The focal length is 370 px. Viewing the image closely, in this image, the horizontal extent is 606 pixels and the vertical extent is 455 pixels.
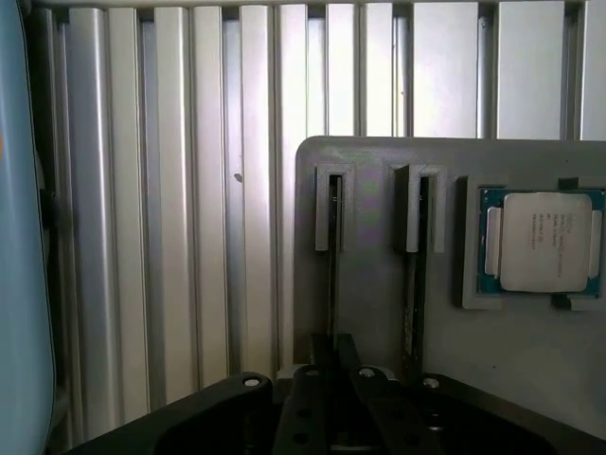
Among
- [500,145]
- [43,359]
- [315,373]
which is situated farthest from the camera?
[500,145]

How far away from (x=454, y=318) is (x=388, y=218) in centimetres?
5.6

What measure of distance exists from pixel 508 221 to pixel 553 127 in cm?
5.8

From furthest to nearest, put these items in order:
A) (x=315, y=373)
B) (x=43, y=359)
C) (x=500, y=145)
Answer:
1. (x=500, y=145)
2. (x=43, y=359)
3. (x=315, y=373)

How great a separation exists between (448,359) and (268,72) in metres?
0.159

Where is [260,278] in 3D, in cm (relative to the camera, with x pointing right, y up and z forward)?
(-2.0, -2.2, 18.0)

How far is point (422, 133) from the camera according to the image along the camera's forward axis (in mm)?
175

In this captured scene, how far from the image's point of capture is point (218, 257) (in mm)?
181

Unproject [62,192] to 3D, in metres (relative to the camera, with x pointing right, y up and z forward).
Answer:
(-0.116, 0.019, 0.180)

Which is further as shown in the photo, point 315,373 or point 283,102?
point 283,102

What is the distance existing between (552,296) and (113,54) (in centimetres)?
23.6

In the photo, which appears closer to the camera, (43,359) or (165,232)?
(43,359)

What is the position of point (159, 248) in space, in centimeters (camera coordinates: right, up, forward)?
(-7.0, -0.8, 18.2)

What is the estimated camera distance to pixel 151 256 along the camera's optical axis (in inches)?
7.15

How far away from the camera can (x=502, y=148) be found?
0.167 meters

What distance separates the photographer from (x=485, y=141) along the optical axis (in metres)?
0.168

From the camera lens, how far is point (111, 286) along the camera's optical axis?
7.13 inches

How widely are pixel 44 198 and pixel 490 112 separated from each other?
202 mm

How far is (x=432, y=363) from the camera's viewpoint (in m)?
0.172

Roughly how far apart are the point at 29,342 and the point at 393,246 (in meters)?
0.154

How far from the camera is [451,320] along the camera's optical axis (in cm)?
17.1

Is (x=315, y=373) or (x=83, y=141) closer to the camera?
(x=315, y=373)

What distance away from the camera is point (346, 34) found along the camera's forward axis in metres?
0.175
